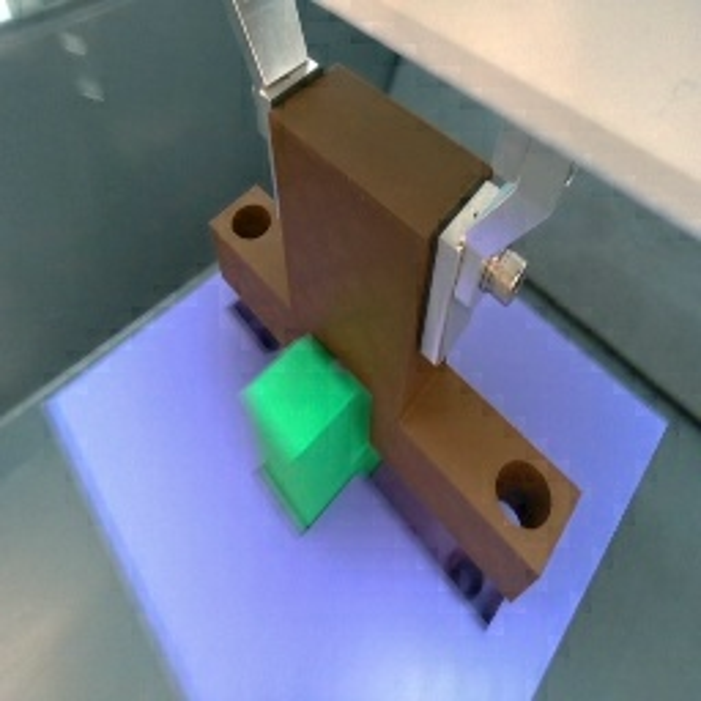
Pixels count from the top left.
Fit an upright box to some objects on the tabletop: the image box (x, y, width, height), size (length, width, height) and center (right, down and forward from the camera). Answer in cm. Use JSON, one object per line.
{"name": "green block", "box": [244, 337, 134, 191], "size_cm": [4.4, 3.3, 5.4], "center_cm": [-1.5, 2.7, 18.4]}

